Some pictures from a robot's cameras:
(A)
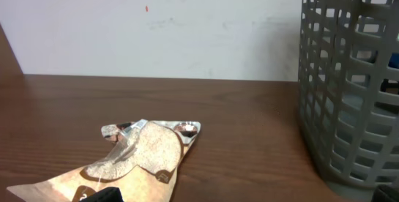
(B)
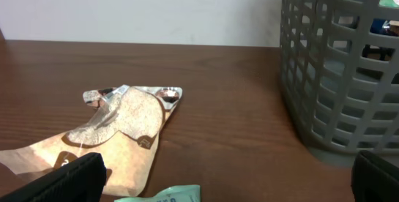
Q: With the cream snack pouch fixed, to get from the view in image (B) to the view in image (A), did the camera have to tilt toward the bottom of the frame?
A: No.
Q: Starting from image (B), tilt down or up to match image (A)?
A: Up.
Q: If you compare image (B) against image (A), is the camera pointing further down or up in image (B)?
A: Down.
